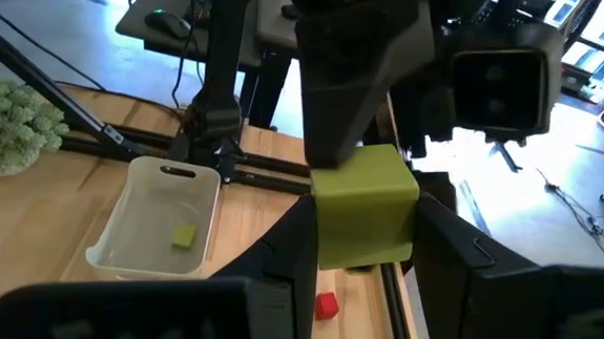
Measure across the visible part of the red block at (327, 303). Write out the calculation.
Physical size ≈ 3.8 cm
Opposite edges: (327, 293), (327, 319)
Size in pixels = 319 - 293 = 26 px
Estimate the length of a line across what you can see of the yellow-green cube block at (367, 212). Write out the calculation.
Physical size ≈ 3.9 cm
Opposite edges: (361, 147), (372, 263)
Size in pixels = √((372 - 361)² + (263 - 147)²) = 117 px
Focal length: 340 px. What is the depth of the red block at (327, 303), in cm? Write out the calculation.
Distance from the camera = focal length · physical size / size in pixels = 340 · 3.8 / 26 = 49.7 cm
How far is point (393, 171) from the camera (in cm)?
10.7
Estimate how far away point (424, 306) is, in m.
0.078
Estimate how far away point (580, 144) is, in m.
3.953
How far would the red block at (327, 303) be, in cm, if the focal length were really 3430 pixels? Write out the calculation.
Distance from the camera = focal length · physical size / size in pixels = 3430 · 3.8 / 26 = 501.3 cm
